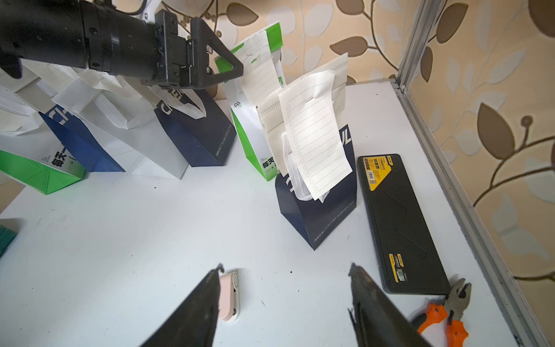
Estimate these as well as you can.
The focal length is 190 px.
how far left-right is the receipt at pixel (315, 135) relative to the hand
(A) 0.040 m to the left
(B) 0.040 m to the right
(B) 0.040 m to the right
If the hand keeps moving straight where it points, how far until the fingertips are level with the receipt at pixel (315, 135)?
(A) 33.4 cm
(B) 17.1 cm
(B) 17.1 cm
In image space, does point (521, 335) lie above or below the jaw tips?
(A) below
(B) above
(A) below
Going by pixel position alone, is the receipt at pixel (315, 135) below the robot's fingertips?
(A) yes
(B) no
(B) no
